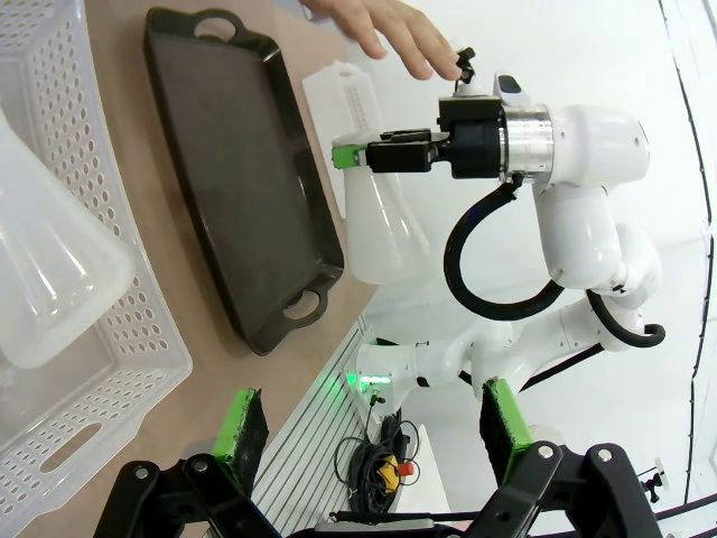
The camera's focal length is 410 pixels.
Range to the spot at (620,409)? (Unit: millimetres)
Approximately 1631 millimetres

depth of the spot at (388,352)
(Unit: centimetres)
Approximately 102.2 centimetres

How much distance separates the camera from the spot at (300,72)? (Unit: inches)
Approximately 26.9 inches

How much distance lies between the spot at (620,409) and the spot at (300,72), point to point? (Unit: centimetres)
Approximately 198.2 centimetres

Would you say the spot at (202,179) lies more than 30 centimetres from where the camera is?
Yes

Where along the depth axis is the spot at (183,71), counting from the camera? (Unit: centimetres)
Approximately 38.6 centimetres

